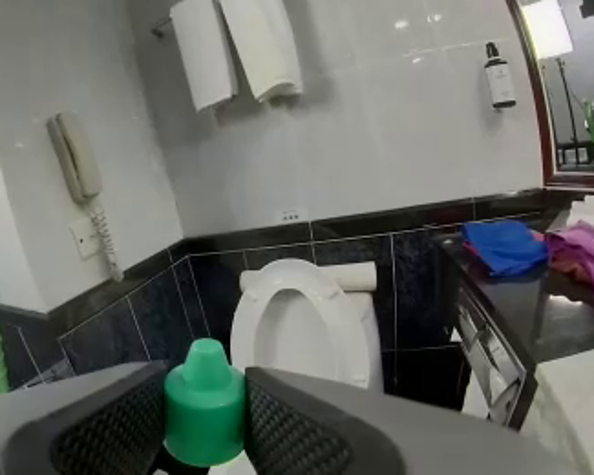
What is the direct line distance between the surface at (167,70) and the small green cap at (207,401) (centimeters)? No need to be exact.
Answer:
101 centimeters
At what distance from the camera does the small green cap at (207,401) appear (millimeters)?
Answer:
92 millimeters
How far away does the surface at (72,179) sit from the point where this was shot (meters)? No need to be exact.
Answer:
0.48 meters
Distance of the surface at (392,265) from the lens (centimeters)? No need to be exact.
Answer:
86 centimeters
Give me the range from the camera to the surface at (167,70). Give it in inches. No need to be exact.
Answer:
30 inches
